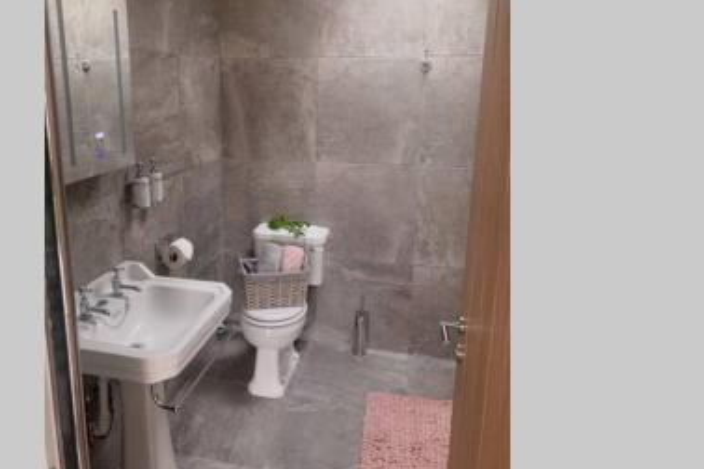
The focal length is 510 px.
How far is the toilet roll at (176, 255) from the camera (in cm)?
238.7
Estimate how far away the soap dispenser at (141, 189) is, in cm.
220.1
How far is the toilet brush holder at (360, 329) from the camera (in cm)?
325.8
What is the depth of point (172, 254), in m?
2.438
